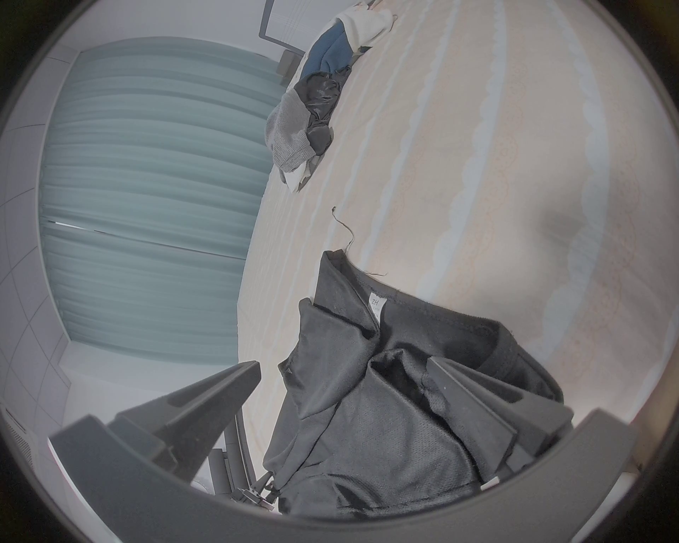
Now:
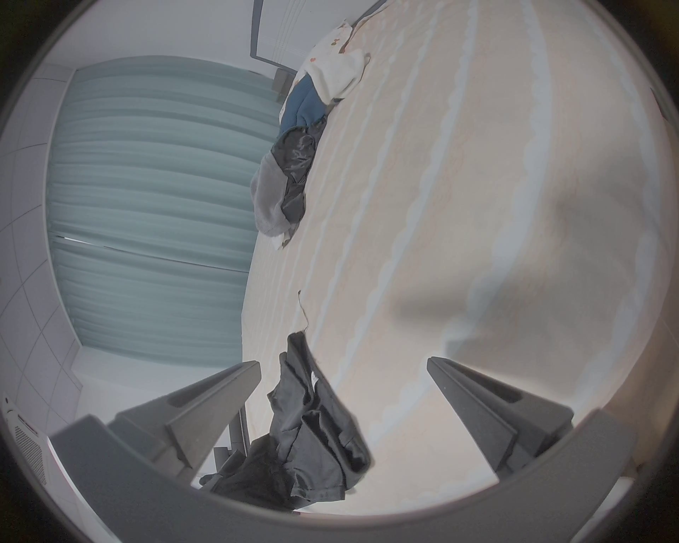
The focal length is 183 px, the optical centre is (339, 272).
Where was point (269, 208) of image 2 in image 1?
[290, 135]
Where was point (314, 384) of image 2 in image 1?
[379, 310]
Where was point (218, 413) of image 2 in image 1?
on the gripper
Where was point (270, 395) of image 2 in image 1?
[282, 365]
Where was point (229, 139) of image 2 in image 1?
[232, 119]
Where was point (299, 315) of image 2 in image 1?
[335, 234]
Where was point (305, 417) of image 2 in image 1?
[374, 365]
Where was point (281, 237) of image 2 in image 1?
[301, 171]
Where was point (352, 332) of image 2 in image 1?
[454, 184]
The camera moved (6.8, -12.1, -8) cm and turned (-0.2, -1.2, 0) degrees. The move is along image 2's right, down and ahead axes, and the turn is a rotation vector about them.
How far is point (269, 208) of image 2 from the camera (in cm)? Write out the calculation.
In image 1: (290, 135)
Lens distortion: too large to triangulate
Depth by eye ≈ 37.2 cm
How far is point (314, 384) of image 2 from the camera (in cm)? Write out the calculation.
In image 1: (379, 310)
Lens distortion: too large to triangulate
Depth by eye ≈ 22.3 cm
